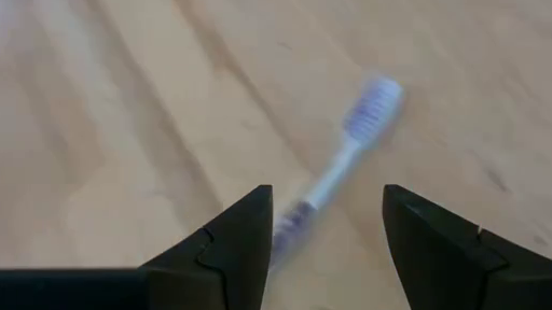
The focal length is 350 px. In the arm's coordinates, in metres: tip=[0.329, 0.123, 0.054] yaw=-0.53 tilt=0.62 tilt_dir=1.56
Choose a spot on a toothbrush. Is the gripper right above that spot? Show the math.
Toothbrush: at (346, 158)
Going straight down, the gripper lands at: (357, 197)
Gap right in the image: about -0.004 m
Gap up in the image: about 0.017 m
Image right, in the arm's axes = (cos(yaw), sin(yaw)) = (cos(-0.53), sin(-0.53)) = (0.863, -0.506)
Image up, in the arm's axes = (-sin(yaw), cos(yaw)) = (0.506, 0.863)
Move = gap right * image right + gap up * image up = -0.004 * (0.863, -0.506) + 0.017 * (0.506, 0.863) = (0.005, 0.017) m
Goal = tip + move = (0.329, 0.123) + (0.005, 0.017) = (0.334, 0.140) m
Length of the move = sqrt(0.005^2 + 0.017^2) = 0.018 m
Lined up (within 0.02 m)? 0.018 < 0.02, so yes
